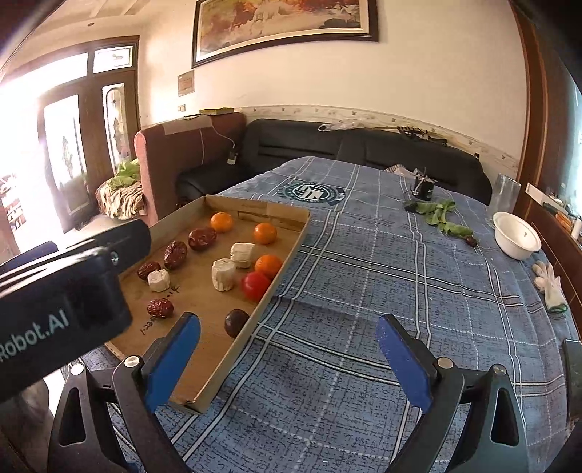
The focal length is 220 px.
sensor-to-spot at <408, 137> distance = 45 inches
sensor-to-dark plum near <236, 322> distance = 7 inches
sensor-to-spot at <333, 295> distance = 10 inches
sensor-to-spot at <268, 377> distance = 7 inches
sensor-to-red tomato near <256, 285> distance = 9 inches
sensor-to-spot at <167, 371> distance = 3 inches
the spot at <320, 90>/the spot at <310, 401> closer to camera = the spot at <310, 401>
